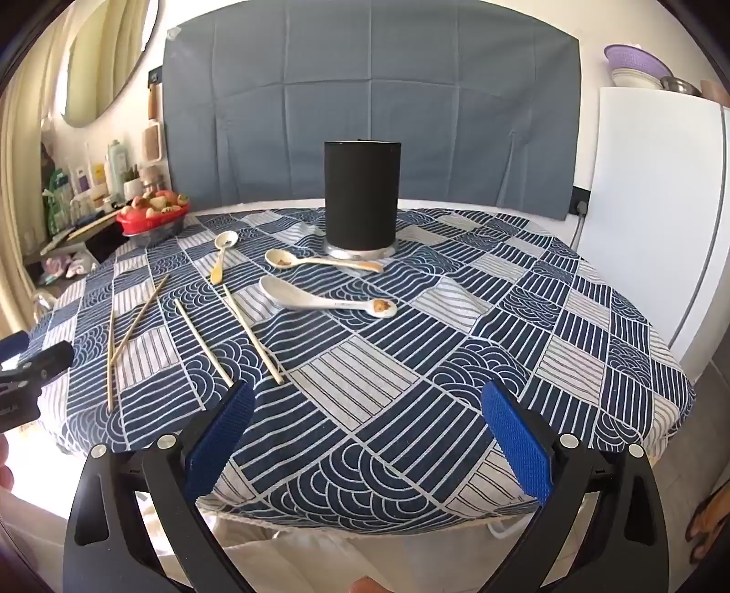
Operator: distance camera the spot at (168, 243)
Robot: 17.7 inches from the camera.
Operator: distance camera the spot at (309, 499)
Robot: 5.1 inches from the camera.
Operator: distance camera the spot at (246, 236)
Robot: 18.2 inches from the camera.
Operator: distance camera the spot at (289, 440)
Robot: 6.4 inches from the camera.
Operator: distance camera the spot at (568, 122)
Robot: 19.4 inches from the camera.
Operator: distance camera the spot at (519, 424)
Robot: 3.0 inches from the camera.
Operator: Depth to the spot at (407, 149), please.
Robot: Close to 23.3 inches.
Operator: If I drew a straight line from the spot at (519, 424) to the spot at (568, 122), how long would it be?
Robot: approx 33.7 inches
